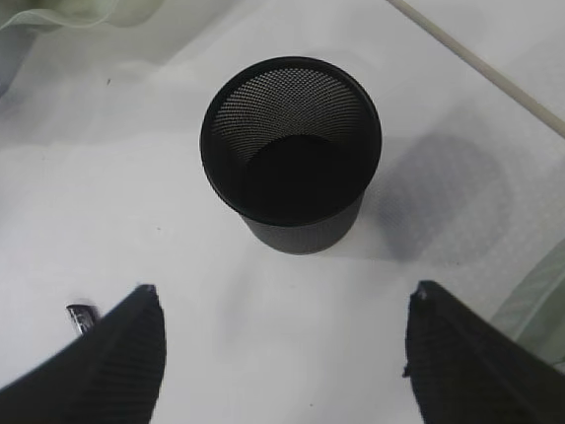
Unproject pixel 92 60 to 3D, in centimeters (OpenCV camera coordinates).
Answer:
(-14.1, -11.2, 35.9)

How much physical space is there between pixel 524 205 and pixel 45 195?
0.316m

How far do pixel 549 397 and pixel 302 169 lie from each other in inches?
9.97

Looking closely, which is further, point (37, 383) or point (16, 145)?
point (16, 145)

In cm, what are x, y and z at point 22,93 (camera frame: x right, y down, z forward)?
(-19.1, -8.7, 35.7)

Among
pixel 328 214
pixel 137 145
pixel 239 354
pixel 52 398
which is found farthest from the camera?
pixel 137 145

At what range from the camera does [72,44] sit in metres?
0.363

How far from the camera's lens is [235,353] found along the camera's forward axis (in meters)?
0.300

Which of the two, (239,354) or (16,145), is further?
(16,145)

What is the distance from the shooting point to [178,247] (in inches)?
12.54

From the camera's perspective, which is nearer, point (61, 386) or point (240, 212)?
point (61, 386)

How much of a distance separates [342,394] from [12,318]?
0.704ft

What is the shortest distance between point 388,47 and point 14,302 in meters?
0.305

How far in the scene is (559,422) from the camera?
0.212ft

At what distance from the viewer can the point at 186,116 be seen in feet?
1.117

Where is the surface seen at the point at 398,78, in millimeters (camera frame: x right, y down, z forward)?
(81, -93, 334)

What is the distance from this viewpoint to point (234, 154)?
0.281 meters

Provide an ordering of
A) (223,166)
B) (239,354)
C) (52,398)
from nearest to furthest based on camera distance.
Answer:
(52,398)
(223,166)
(239,354)

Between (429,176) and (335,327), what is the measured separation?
115mm

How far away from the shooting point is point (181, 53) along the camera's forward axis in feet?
1.159

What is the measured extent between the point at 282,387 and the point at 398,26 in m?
0.257

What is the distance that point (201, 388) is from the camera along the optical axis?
0.975 ft

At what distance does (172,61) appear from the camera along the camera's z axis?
0.352m
